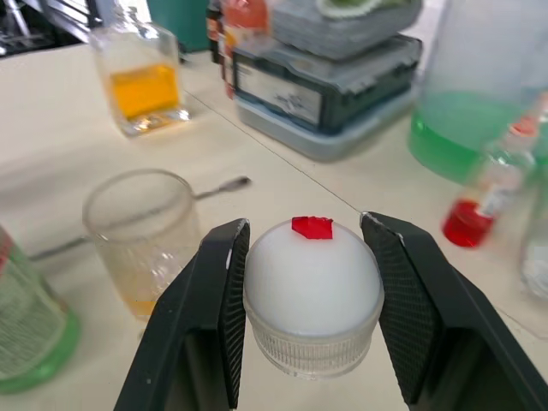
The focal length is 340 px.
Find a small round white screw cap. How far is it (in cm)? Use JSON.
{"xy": [314, 287], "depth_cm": 7.8}
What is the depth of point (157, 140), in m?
0.429
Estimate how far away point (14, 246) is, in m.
0.186
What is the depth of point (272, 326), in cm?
7.7
